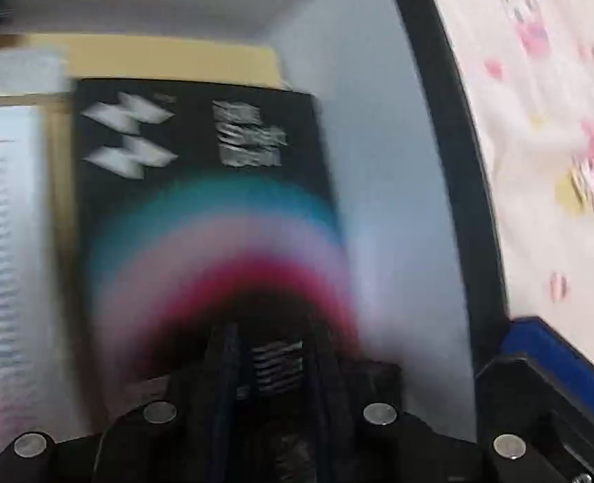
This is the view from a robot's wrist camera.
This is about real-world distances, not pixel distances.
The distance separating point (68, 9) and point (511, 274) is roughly 30 centimetres.
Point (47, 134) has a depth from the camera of 11 centimetres.
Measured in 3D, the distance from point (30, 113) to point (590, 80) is 43 centimetres.
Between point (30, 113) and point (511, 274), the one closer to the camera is point (30, 113).
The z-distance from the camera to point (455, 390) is 15 centimetres.
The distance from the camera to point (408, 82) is 15 centimetres.
